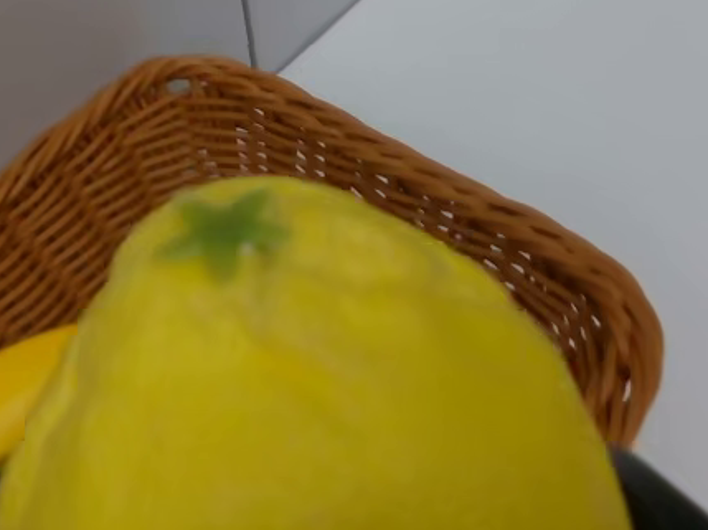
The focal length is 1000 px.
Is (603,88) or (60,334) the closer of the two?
(60,334)

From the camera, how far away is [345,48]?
39.5 cm

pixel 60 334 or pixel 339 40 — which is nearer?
pixel 60 334

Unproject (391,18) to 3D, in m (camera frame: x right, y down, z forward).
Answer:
(0.015, -0.099, 0.402)

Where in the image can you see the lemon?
[322, 446]

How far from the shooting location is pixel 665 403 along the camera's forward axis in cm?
30.1

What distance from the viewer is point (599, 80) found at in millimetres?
374

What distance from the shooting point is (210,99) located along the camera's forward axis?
316mm

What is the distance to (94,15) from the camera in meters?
0.303

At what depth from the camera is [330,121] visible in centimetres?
29.8

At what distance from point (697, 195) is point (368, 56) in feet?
0.432

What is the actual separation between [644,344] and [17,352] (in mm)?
167

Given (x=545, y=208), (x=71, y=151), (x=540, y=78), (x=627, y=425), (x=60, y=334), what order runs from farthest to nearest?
(x=540, y=78), (x=545, y=208), (x=71, y=151), (x=60, y=334), (x=627, y=425)

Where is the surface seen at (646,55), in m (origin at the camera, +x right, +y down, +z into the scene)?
(0.108, -0.078, 0.379)

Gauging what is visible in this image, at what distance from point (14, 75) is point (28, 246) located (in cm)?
5.2

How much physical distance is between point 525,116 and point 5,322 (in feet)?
0.638

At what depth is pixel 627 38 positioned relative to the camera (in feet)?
1.260

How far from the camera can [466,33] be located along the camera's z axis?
1.293 ft
